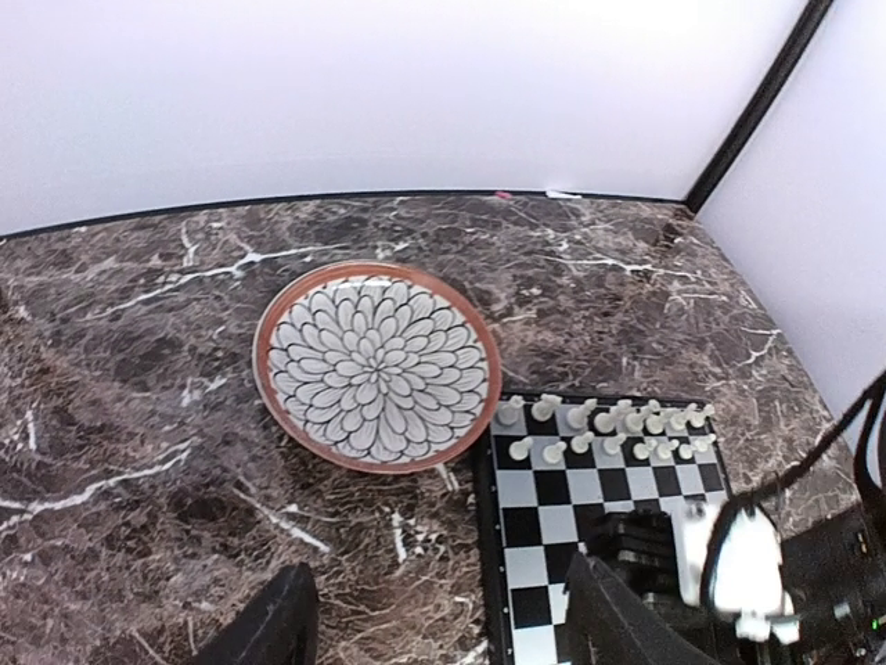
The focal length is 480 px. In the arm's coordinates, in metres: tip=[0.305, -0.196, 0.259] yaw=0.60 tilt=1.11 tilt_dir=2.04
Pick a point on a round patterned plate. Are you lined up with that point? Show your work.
Round patterned plate: at (377, 366)
Going straight down, the gripper lands at: (347, 631)
Offset right in the image ≈ 0.009 m
Offset up in the image ≈ 0.217 m
Image right, in the arm's axes = (cos(yaw), sin(yaw)) = (cos(0.60), sin(0.60)) = (0.825, 0.565)
Image up, in the arm's axes = (-sin(yaw), cos(yaw)) = (-0.565, 0.825)
Move = offset right * image right + offset up * image up = 0.009 * (0.825, 0.565) + 0.217 * (-0.565, 0.825) = (-0.115, 0.184) m
New position = tip + move = (0.305, -0.196) + (-0.115, 0.184) = (0.190, -0.012) m
Length of the move = sqrt((-0.115)^2 + 0.184^2) = 0.217 m
Lined up (within 0.02 m)? 0.217 >= 0.02, so no
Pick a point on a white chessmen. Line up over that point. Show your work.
White chessmen: at (508, 412)
Going straight down, the gripper lands at: (347, 631)
Offset right in the image ≈ 0.121 m
Offset up in the image ≈ 0.178 m
Image right, in the arm's axes = (cos(yaw), sin(yaw)) = (cos(0.60), sin(0.60)) = (0.825, 0.565)
Image up, in the arm's axes = (-sin(yaw), cos(yaw)) = (-0.565, 0.825)
Move = offset right * image right + offset up * image up = 0.121 * (0.825, 0.565) + 0.178 * (-0.565, 0.825) = (-0.001, 0.215) m
New position = tip + move = (0.305, -0.196) + (-0.001, 0.215) = (0.304, 0.019) m
Length of the move = sqrt((-0.001)^2 + 0.215^2) = 0.215 m
Lined up before moving (within 0.02 m)? 0.215 >= 0.02, so no
